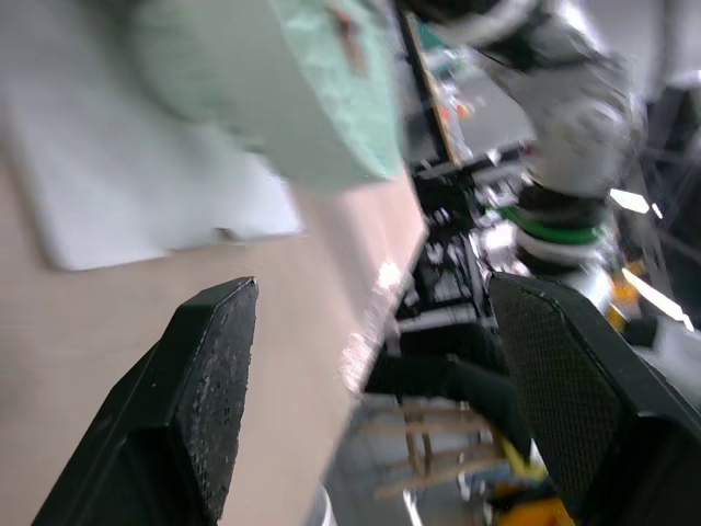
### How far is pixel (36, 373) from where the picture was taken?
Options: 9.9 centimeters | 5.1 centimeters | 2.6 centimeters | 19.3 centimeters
9.9 centimeters

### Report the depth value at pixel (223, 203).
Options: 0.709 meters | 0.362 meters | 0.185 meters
0.185 meters

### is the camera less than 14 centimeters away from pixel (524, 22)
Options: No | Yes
No

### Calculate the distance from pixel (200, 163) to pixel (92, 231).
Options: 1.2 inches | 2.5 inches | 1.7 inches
2.5 inches

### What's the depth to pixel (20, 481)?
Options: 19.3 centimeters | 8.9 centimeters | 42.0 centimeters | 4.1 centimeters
8.9 centimeters

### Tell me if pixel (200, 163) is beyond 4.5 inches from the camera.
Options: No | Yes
Yes

